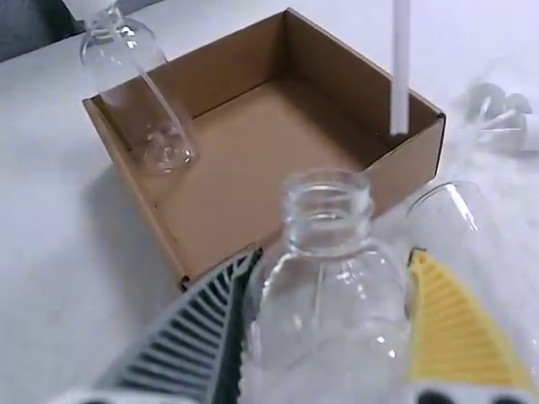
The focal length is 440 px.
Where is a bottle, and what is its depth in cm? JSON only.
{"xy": [121, 51], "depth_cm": 23.2}
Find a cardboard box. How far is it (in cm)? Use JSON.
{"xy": [281, 100], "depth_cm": 32.9}
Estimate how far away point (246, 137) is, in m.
0.31
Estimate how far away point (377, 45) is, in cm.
37.2
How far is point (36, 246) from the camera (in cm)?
27.0
